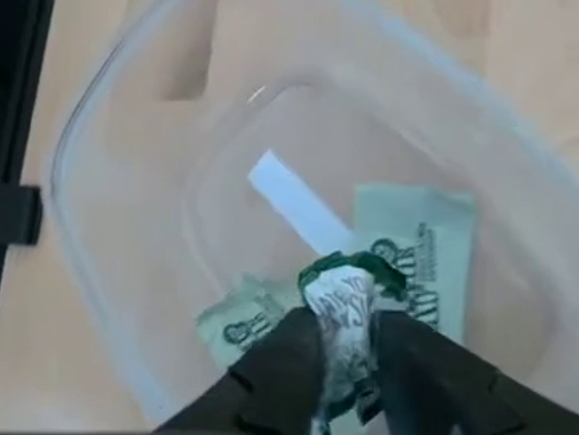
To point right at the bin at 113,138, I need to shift 8.0 centimeters left and 2.1 centimeters up.
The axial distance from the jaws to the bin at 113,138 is 10.5 centimeters.
